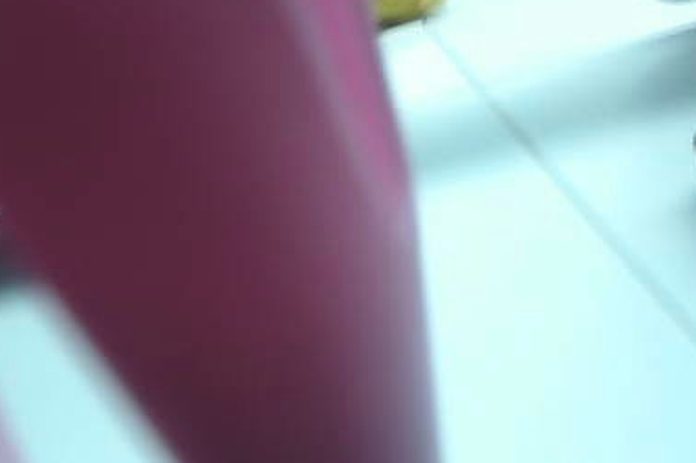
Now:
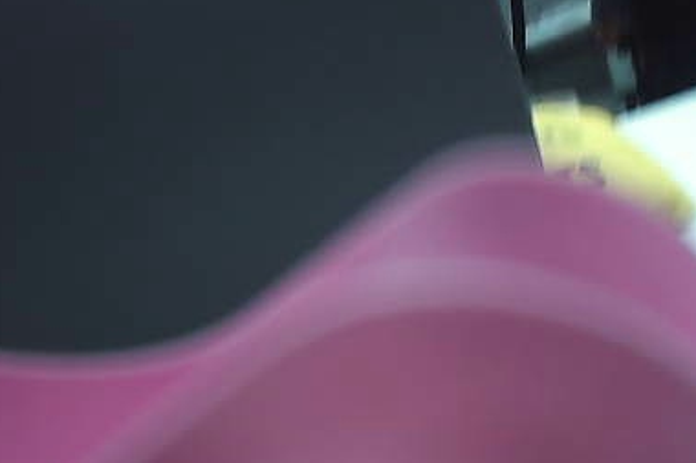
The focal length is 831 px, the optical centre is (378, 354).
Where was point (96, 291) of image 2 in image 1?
out of view
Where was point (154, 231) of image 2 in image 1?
out of view
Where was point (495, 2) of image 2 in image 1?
out of view
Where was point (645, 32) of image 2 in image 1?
out of view
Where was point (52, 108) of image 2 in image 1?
out of view
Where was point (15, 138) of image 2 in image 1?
out of view
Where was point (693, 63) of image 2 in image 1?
out of view
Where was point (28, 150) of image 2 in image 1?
out of view
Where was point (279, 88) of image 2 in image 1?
out of view
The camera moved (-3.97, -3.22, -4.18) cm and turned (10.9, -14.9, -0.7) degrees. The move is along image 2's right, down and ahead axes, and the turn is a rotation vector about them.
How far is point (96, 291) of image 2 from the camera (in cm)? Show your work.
Match in image 1: out of view, so can't triangulate
Depth ≈ 56.0 cm
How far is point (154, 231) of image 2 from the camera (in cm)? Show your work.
Match in image 1: out of view, so can't triangulate
Depth ≈ 54.1 cm
